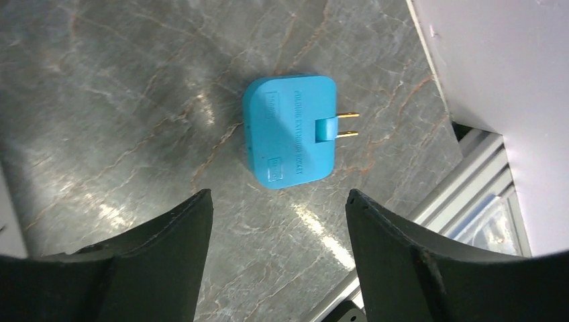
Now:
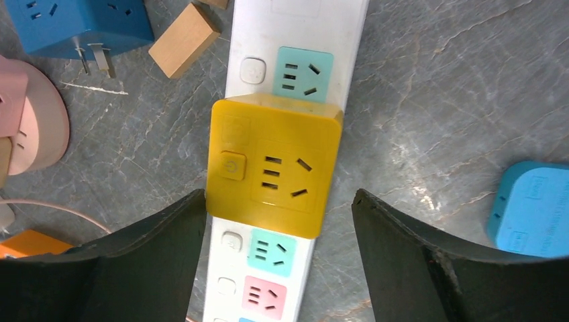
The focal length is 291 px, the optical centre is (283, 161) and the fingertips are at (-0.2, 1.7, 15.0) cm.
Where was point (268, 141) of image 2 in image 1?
out of view
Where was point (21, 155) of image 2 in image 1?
out of view
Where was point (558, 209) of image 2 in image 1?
[298, 123]
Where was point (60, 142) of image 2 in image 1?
out of view
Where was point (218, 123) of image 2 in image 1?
out of view
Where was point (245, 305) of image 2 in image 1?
out of view
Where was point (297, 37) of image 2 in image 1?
out of view
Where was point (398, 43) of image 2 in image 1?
out of view
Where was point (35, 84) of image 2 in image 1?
out of view
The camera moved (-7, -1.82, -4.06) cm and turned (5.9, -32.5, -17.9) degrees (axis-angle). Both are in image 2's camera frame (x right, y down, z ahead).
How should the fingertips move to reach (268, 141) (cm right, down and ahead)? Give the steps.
In image 1: out of view, so can't triangulate
Estimated depth ≈ 13.0 cm
Right of the camera = (x − centre x) × depth ÷ focal length = (268 − 283) × 13.0 ÷ 291 = -0.7 cm
Down from the camera = (y − centre y) × depth ÷ focal length = (141 − 161) × 13.0 ÷ 291 = -0.9 cm
From the fingertips = (right, down, depth) − fingertips = (-0.7, -0.9, 13.0) − (-0.2, 1.7, 15.0) = (-0.5, -2.6, -2.0) cm
Is that point where the fingertips would close? no
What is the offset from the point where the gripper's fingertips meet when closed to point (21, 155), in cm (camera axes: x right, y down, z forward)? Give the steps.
In image 1: out of view, so can't triangulate
Estimated depth ≈ 24.9 cm
Right of the camera ≈ -22.6 cm
Down from the camera ≈ -0.5 cm
From the fingertips = (right, down, depth) − fingertips = (-22.6, -0.5, 24.9) − (-0.2, 1.7, 15.0) = (-22.4, -2.2, 9.9) cm
Is that point where the fingertips would close? no
